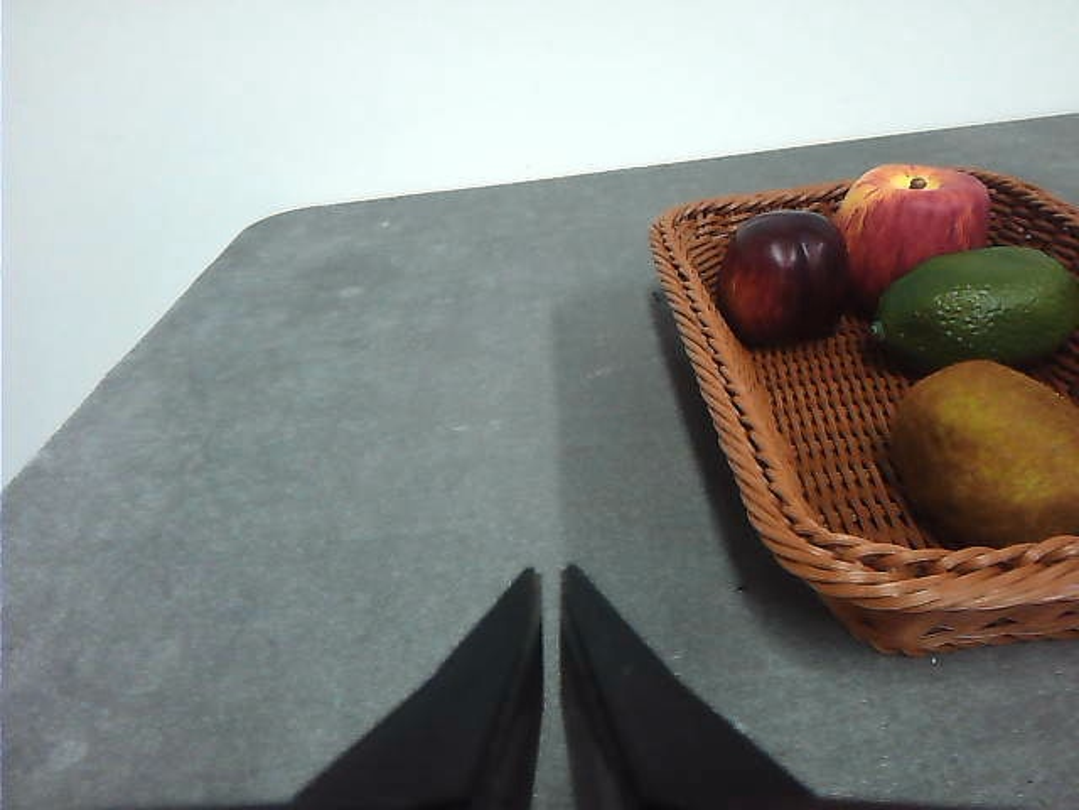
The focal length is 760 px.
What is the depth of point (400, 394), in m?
0.41
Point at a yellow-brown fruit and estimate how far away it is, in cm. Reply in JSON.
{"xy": [988, 454], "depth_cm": 24.2}
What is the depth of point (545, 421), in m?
0.38
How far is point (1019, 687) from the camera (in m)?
0.23
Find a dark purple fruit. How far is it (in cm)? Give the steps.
Location: (783, 277)
Edge pixels: (717, 287), (847, 266)
Size in pixels = sqrt((847 - 717)^2 + (287 - 266)^2) = 132 px
True size ≈ 6.0 cm
Depth = focal length * true size / size in pixels = 760 * 6.0 / 132 = 34.5 cm
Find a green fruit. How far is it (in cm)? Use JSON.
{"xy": [978, 306], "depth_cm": 31.4}
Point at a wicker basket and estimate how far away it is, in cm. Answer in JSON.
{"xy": [794, 507], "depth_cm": 21.1}
